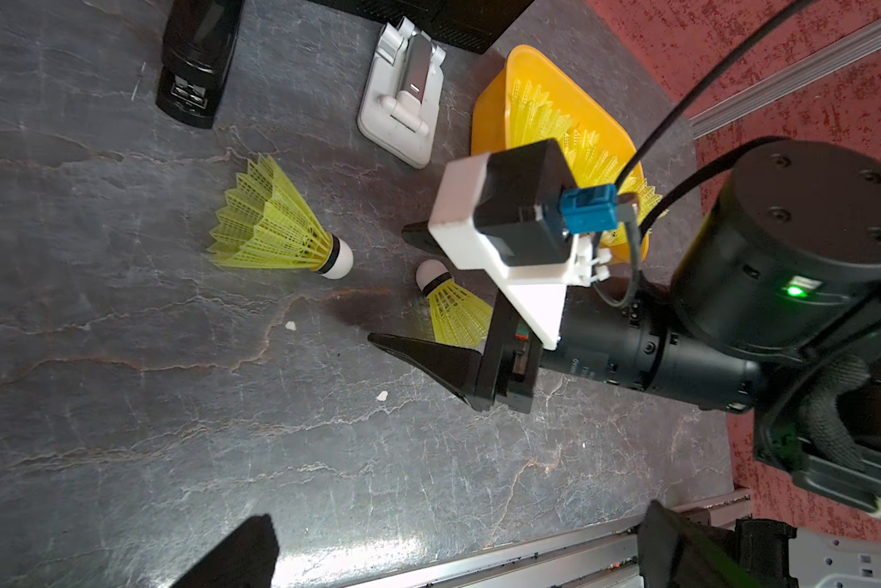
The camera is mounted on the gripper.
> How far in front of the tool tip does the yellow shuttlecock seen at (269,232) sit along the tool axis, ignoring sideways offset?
5.3 inches
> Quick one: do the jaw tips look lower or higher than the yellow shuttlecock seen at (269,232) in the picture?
lower
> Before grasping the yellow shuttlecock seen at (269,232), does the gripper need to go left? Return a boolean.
true
